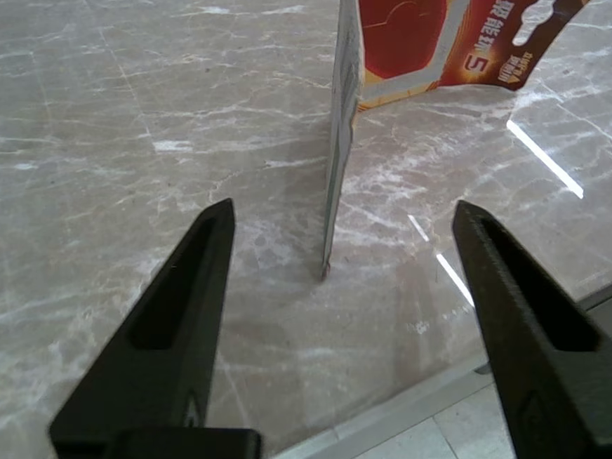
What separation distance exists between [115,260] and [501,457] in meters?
0.990

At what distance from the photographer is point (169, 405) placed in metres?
0.065

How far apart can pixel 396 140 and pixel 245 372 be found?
11.3 cm

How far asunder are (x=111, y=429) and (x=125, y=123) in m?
0.162

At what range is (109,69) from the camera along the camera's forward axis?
0.219m

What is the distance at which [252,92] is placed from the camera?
21.0 cm

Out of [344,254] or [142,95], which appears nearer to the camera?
[344,254]

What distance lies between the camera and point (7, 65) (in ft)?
0.722

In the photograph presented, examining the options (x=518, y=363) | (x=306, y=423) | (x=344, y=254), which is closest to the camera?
(x=518, y=363)

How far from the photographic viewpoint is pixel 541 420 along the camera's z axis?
0.073 metres

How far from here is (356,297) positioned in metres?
0.149

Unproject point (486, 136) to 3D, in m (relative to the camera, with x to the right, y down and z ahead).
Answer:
(0.077, -0.040, 0.197)

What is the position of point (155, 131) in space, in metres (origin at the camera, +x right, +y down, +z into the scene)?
(-0.063, -0.041, 0.194)

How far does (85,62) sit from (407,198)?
166 mm

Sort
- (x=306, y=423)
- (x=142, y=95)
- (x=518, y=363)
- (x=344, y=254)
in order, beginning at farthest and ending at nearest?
(x=142, y=95) → (x=344, y=254) → (x=306, y=423) → (x=518, y=363)

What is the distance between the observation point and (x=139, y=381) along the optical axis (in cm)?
6.9

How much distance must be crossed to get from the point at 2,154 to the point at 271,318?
13.2 cm

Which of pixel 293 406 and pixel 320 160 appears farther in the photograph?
pixel 320 160

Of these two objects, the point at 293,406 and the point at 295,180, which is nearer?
the point at 293,406

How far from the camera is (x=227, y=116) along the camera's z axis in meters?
0.200

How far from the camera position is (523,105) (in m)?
0.210

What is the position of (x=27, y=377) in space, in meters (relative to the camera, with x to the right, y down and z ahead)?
(-0.080, 0.043, 0.131)

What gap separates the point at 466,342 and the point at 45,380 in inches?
4.92
